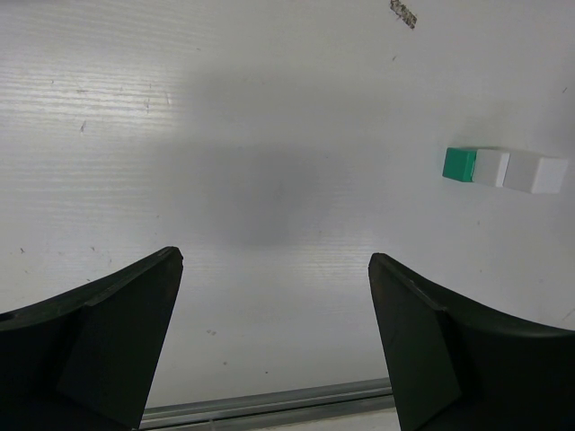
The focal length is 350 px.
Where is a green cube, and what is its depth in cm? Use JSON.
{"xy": [460, 159], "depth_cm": 33.5}
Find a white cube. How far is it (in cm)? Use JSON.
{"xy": [534, 172], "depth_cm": 27.8}
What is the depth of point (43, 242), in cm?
27.8
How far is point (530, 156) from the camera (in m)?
0.282
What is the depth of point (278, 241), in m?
0.331
